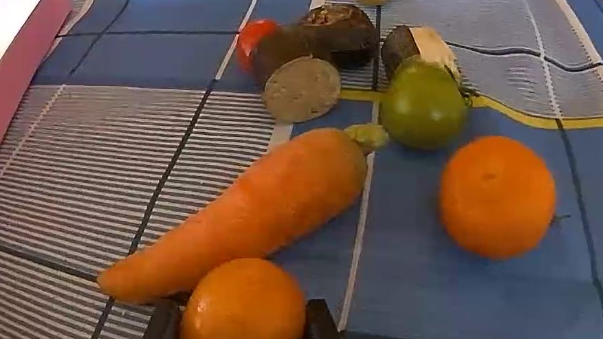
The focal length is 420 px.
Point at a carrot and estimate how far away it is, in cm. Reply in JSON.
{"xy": [304, 181], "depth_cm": 13.1}
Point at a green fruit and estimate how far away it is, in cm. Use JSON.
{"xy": [422, 111], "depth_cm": 14.4}
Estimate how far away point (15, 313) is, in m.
0.144
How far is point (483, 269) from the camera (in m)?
0.123
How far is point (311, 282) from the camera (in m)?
0.134
